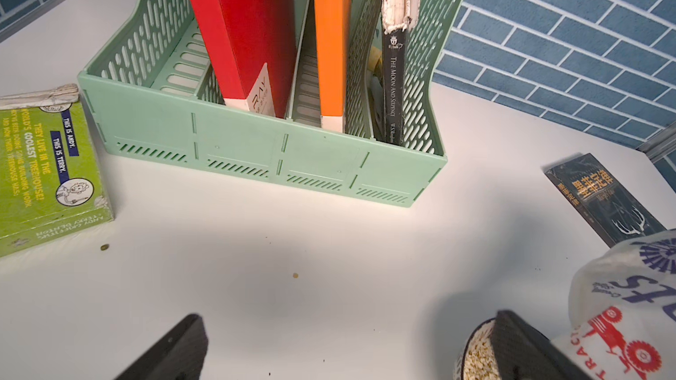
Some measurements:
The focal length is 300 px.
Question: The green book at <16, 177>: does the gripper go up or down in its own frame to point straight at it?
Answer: Down.

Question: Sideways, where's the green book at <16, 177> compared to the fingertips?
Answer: Left by 25.5 cm.

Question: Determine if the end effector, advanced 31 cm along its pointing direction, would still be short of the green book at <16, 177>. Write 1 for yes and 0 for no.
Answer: 0

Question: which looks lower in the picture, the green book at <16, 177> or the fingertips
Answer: The fingertips.

